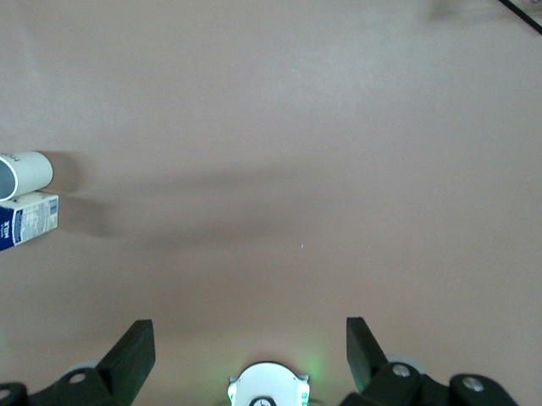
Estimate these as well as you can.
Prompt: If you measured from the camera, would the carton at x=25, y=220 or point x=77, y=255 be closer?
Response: the carton at x=25, y=220

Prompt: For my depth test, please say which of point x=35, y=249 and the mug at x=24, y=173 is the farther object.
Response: point x=35, y=249

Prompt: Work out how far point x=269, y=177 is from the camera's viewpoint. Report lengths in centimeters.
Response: about 63.0 cm

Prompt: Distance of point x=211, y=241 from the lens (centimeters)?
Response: about 67.3 cm

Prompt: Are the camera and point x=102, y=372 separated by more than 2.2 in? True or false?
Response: true

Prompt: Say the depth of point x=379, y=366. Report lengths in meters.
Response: about 0.112 m

